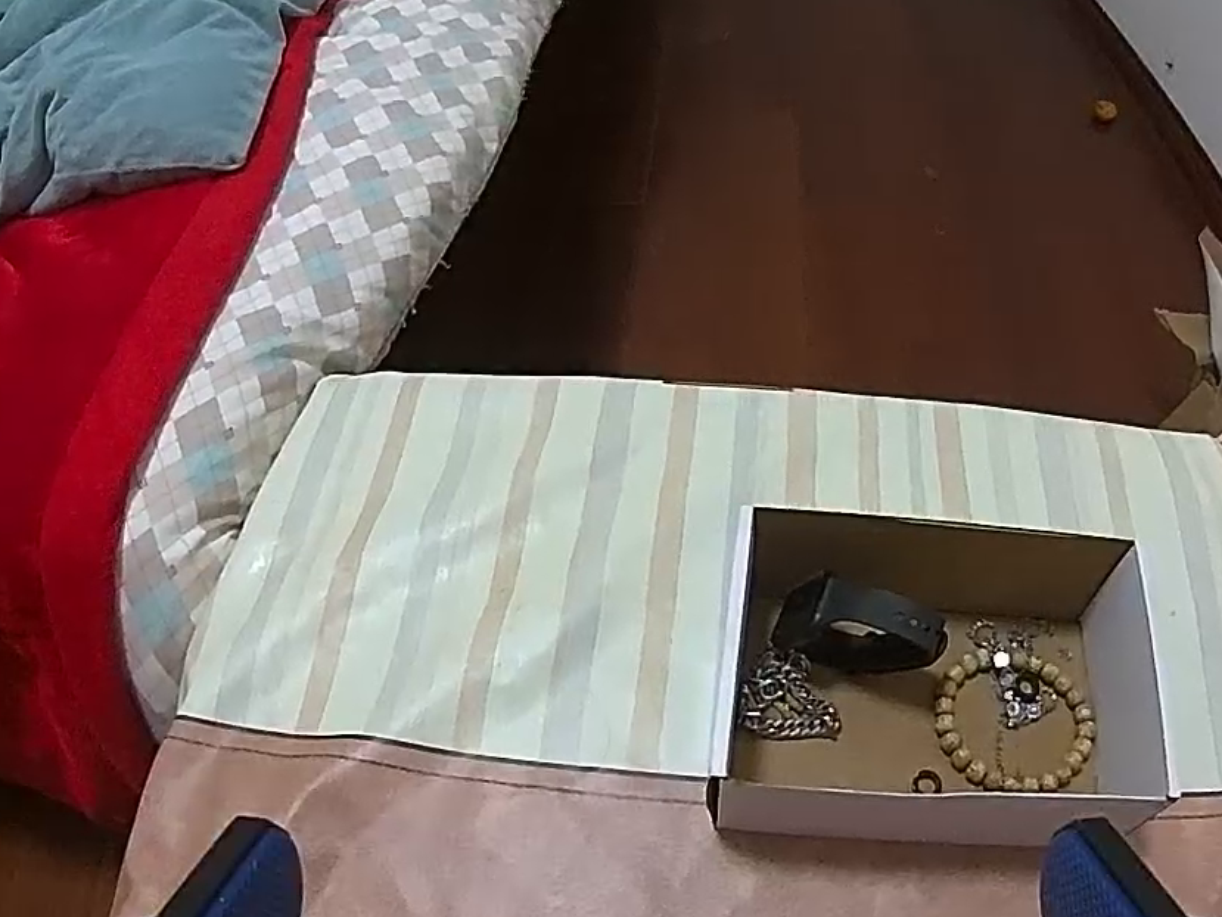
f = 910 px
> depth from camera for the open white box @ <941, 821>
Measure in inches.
That's 12.9 inches.
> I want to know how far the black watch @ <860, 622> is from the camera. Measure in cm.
That's 35.5 centimeters.
